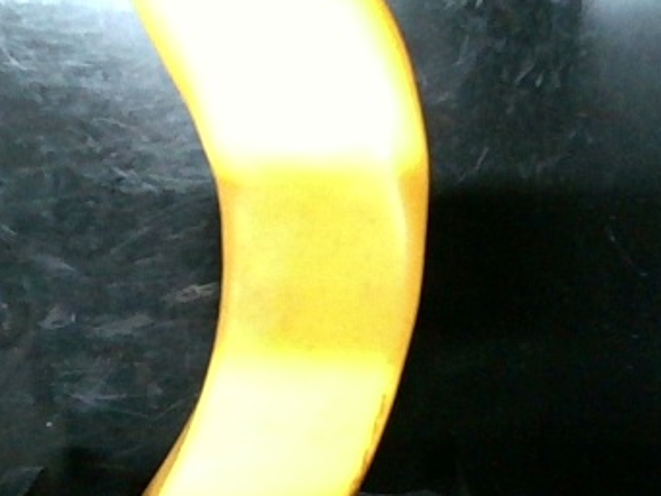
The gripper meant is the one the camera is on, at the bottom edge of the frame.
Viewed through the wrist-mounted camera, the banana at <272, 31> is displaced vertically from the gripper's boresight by 9.3 centimetres up.
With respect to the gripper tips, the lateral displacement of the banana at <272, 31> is 0.6 centimetres right.
